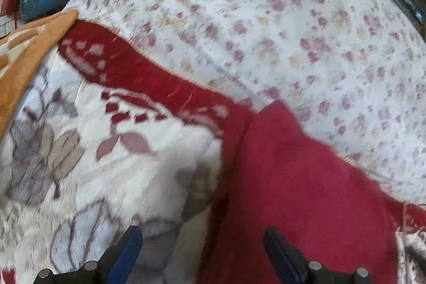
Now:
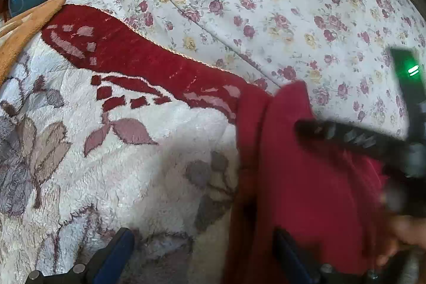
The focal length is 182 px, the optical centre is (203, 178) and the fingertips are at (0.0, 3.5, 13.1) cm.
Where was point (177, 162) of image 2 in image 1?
[170, 169]
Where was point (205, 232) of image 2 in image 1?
[189, 221]
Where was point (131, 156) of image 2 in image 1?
[134, 162]
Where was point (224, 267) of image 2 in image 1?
[203, 249]
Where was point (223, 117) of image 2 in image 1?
[210, 133]
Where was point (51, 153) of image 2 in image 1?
[67, 156]
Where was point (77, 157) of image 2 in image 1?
[91, 161]
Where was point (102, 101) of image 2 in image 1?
[111, 115]
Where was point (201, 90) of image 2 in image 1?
[194, 109]
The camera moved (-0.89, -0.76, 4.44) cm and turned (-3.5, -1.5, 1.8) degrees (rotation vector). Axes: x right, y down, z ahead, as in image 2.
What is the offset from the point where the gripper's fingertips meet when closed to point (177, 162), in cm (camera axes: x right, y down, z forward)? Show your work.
In image 1: (170, 169)
Lens distortion: small
With the camera's turn undone = (170, 169) rotated by (3.5, 1.5, -1.8) degrees = (174, 159)
Disparity in x = 174 - 177 = -3 px, too small to triangulate
Estimated depth ≈ 13.8 cm
Right of the camera = (x - centre x) · depth / focal length = (177 - 203) · 13.8 / 182 = -2.0 cm
Down from the camera = (y - centre y) · depth / focal length = (162 - 178) · 13.8 / 182 = -1.2 cm
From the fingertips = (right, down, depth) - fingertips = (-2.0, -1.2, 13.8) - (0.0, 3.5, 13.1) = (-2.0, -4.7, 0.7) cm
Between the fingers? no
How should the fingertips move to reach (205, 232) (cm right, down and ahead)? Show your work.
In image 1: (189, 221)
Lens distortion: small
With the camera's turn undone = (189, 221) rotated by (3.5, 1.5, -1.8) degrees = (195, 210)
Disparity in y = 210 - 232 = -22 px
Pixels from centre = 210 - 178 = 32 px
Depth = (focal length · move down - pixels from centre · move ahead) / disparity = (182 · (-0.76) - 32 · 4.44) / (-22) = (-138.32 - 142.08) / (-22) = -280.4 / (-22) = 12.7 cm
Right of the camera = (x - centre x) · depth / focal length = (205 - 203) · 12.7 / 182 = 0.1 cm
Down from the camera = (y - centre y) · depth / focal length = (232 - 178) · 12.7 / 182 = 3.8 cm
From the fingertips = (right, down, depth) - fingertips = (0.1, 3.8, 12.7) - (0.0, 3.5, 13.1) = (0.1, 0.3, -0.4) cm
Between the fingers? yes
